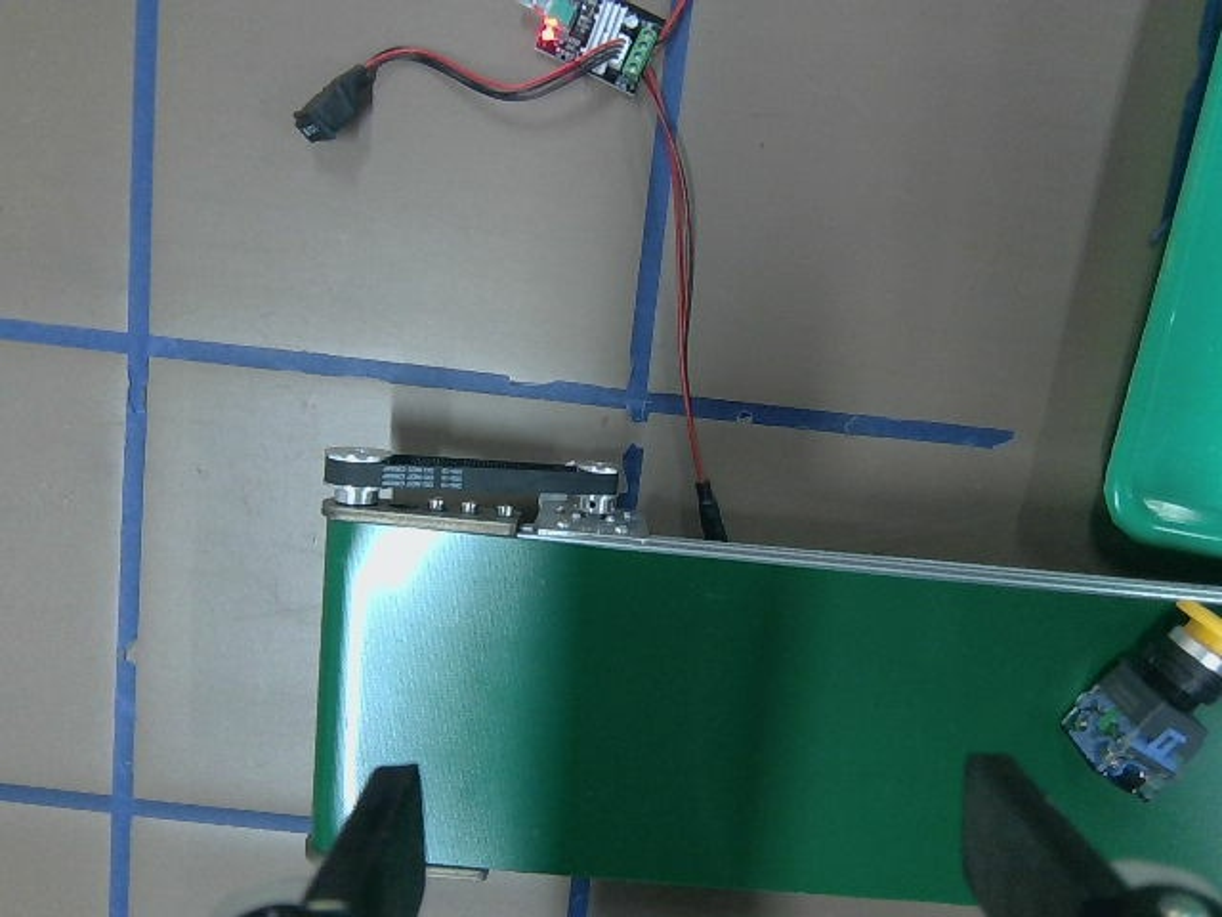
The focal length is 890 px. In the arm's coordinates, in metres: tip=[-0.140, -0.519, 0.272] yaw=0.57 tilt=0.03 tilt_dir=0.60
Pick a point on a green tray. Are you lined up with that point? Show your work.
Green tray: at (1165, 472)
Where the gripper would land: (637, 546)
Offset right in the image: about 0.261 m
Offset up in the image: about 0.017 m
Image right, in the arm's axes = (cos(yaw), sin(yaw)) = (cos(0.57), sin(0.57)) = (0.842, 0.540)
Image up, in the arm's axes = (-sin(yaw), cos(yaw)) = (-0.540, 0.842)
Move = offset right * image right + offset up * image up = 0.261 * (0.842, 0.540) + 0.017 * (-0.540, 0.842) = (0.211, 0.155) m
Goal = tip + move = (-0.140, -0.519) + (0.211, 0.155) = (0.071, -0.364) m
Distance to move = sqrt(0.211^2 + 0.155^2) = 0.262 m
Lined up (within 0.02 m)? 0.262 >= 0.02, so no
